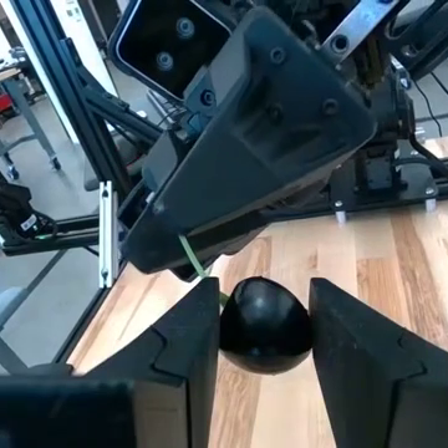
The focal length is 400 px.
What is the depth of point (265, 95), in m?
0.130
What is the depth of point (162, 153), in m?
0.161
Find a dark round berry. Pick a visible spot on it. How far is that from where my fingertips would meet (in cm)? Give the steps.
Where the fingertips would meet: at (267, 293), depth ≈ 10.9 cm
Dark round berry: at (264, 326), depth ≈ 9.6 cm
Forward = object depth - fingertip depth = 9.6 - 10.9 = -1.3 cm
Right of the fingertips ≈ -0.2 cm
Down from the fingertips ≈ 0.6 cm
Total distance = sqrt(forward^2 + right^2 + down^2) = sqrt((-1.3)^2 + (-0.2)^2 + 0.6^2) = 1.4 cm
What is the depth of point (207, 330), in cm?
7.4
